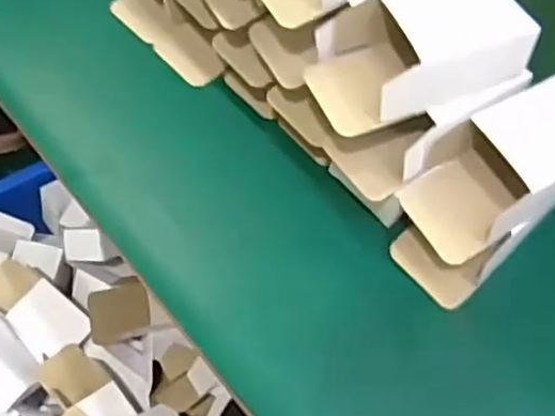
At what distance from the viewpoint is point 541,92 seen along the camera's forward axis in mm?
472

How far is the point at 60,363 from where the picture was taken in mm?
815

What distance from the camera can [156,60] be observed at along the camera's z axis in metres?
0.58

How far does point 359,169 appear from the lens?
0.48m

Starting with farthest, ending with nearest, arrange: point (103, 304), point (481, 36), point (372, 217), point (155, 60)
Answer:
point (103, 304) → point (155, 60) → point (372, 217) → point (481, 36)

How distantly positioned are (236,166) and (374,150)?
0.12 m

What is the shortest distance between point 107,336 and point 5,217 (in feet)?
0.74

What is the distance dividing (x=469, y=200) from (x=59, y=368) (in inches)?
22.17

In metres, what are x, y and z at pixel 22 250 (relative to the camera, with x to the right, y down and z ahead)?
(-0.333, 0.056, 0.881)

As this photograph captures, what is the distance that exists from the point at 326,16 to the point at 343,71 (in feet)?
0.12

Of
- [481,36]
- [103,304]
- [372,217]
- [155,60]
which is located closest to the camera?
[481,36]

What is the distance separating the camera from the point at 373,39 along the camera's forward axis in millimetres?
468

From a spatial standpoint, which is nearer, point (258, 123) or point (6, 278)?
point (258, 123)

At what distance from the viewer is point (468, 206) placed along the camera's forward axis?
0.46 meters

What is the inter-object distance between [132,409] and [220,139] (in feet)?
1.32

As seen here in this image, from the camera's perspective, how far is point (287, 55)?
0.49 metres

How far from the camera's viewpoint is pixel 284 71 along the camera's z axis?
19.21 inches

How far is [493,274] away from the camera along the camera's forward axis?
1.616 ft

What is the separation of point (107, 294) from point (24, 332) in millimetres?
117

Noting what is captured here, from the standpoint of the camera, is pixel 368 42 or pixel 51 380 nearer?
pixel 368 42

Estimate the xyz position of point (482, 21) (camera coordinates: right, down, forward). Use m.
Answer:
(0.140, -0.127, 0.462)

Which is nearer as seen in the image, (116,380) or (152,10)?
(152,10)

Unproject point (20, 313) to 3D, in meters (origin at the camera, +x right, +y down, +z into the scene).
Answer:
(-0.311, 0.128, 0.819)
